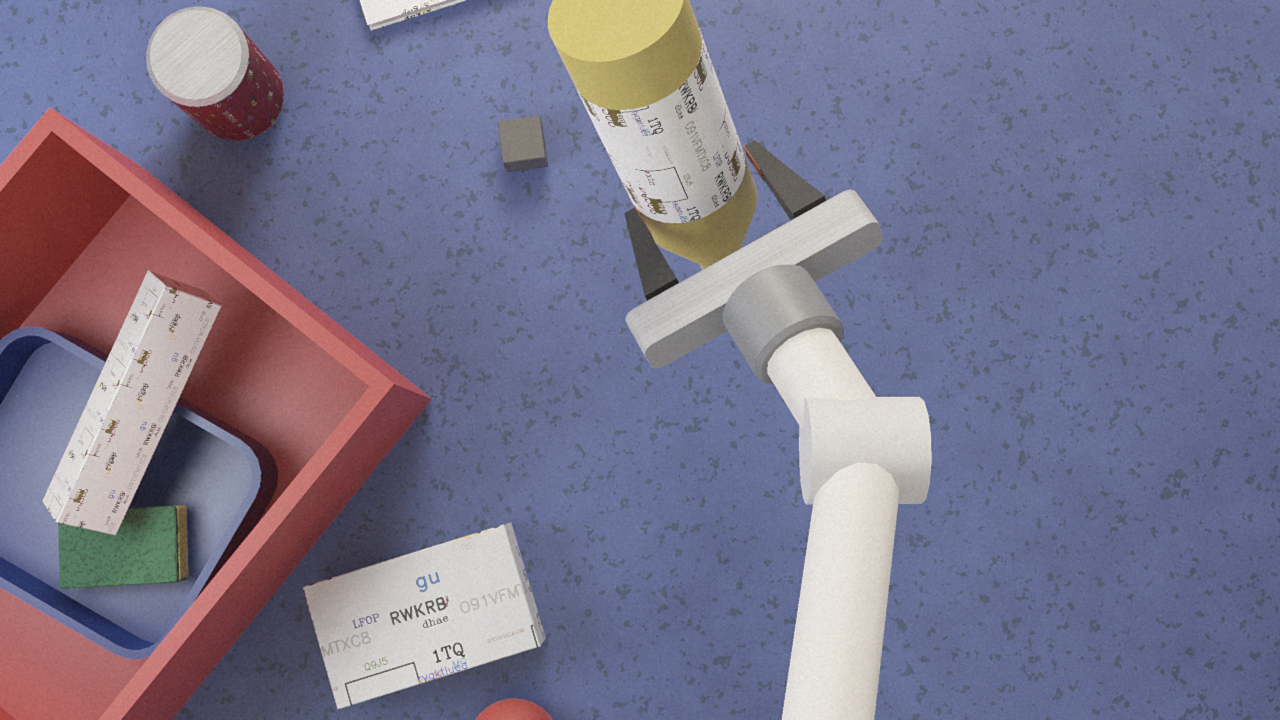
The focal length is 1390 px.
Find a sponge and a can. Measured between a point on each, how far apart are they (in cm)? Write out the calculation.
Sponge: at (127, 552), depth ≈ 104.6 cm
Can: at (215, 73), depth ≈ 100.2 cm
Difference in the image plane ≈ 36.0 cm
Depth difference = 104.6 - 100.2 = 4.4 cm
Distance = sqrt(difference in the image plane^2 + depth difference^2) = sqrt(36.0^2 + 4.4^2) = 36.3 cm
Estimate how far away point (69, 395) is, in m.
1.085
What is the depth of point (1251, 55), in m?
1.118
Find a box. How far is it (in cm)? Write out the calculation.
Pixel: (131, 404)
Edges: (75, 525), (186, 284)
Size in pixels = sqrt((186 - 75)^2 + (525 - 284)^2) = 265 px
Real size ≈ 19.2 cm
Distance = focal length * real size / size in pixels = 1390 * 19.2 / 265 = 100.7 cm
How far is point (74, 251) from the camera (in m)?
1.086
